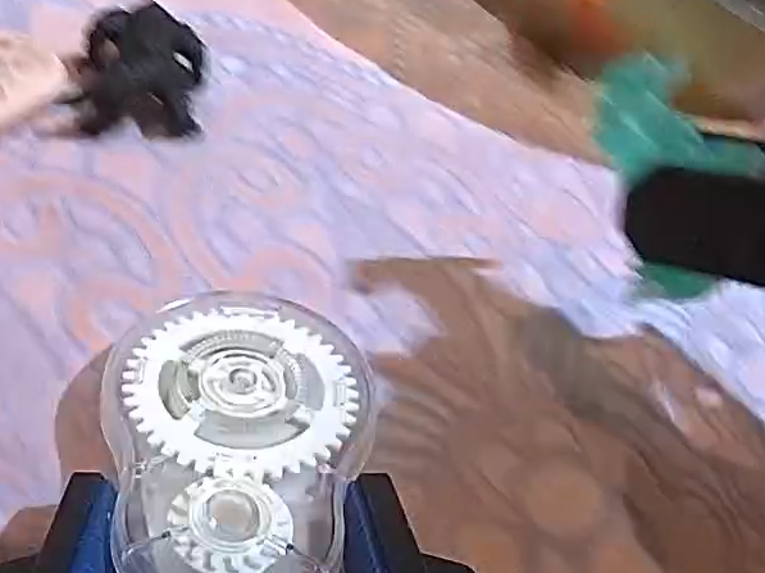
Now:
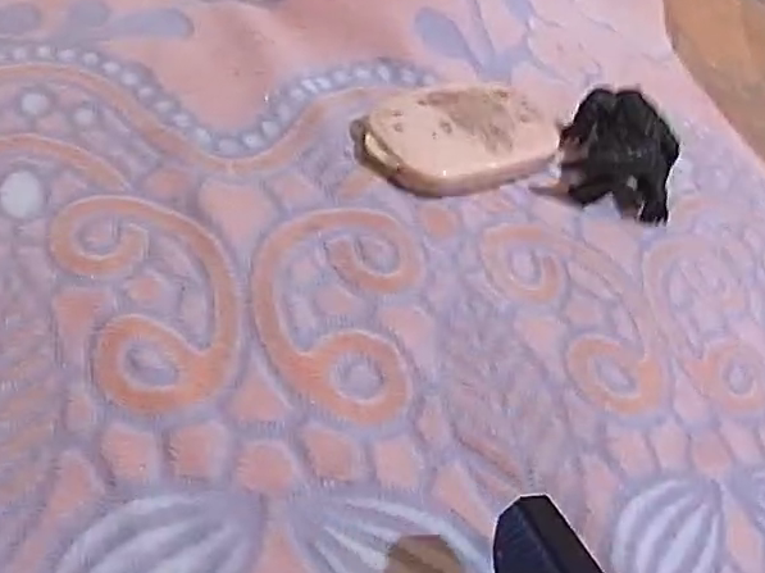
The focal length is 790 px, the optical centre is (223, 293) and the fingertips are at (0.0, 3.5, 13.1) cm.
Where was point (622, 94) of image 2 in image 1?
[137, 11]
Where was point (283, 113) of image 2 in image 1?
out of view
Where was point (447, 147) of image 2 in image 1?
out of view
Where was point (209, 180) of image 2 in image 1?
out of view
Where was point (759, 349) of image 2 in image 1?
[318, 247]
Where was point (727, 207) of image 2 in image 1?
[285, 99]
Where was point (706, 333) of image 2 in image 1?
[246, 244]
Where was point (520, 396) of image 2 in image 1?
[11, 364]
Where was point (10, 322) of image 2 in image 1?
out of view
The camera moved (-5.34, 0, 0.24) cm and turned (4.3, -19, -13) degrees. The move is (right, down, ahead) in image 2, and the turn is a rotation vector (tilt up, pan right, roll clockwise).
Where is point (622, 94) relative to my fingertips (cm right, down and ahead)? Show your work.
Match in image 1: (137, 11)
Lens distortion: too large to triangulate
Depth ≈ 19.2 cm
Right of the camera ≈ 10.9 cm
Down from the camera ≈ -5.5 cm
From the fingertips = (right, down, depth) - fingertips = (10.9, -5.5, 19.2) - (0.0, 3.5, 13.1) = (10.9, -9.0, 6.1) cm
Between the fingers? no
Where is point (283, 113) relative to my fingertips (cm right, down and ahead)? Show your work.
Match in image 1: out of view, so can't triangulate
Depth ≈ 19.7 cm
Right of the camera = (x - centre x) × depth / focal length = (283 - 223) × 19.7 / 790 = 1.5 cm
Down from the camera = (y - centre y) × depth / focal length = (113 - 293) × 19.7 / 790 = -4.5 cm
From the fingertips = (right, down, depth) - fingertips = (1.5, -4.5, 19.7) - (0.0, 3.5, 13.1) = (1.5, -8.0, 6.6) cm
Between the fingers? no
